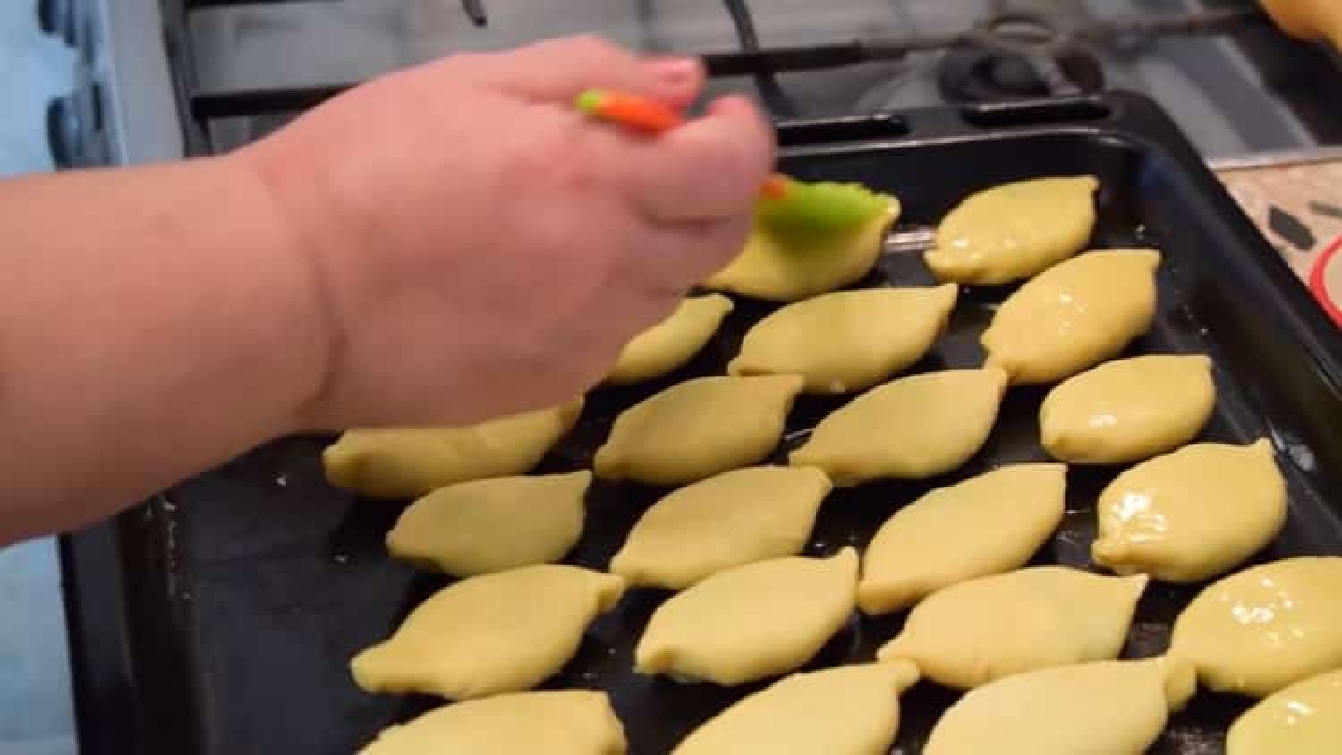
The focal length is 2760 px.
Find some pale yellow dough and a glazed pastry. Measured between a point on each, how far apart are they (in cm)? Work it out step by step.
Pale yellow dough: at (489, 632), depth ≈ 78.7 cm
Glazed pastry: at (1031, 618), depth ≈ 79.1 cm
Difference in the image plane ≈ 15.5 cm
Depth difference = 79.1 − 78.7 = 0.4 cm
Distance = √(difference in the image plane² + depth difference²) = √(15.5² + 0.4²) = 15.5 cm
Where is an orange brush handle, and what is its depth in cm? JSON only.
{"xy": [652, 122], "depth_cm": 73.4}
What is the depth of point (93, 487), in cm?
71.4
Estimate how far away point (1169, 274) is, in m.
0.940
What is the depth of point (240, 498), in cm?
84.7
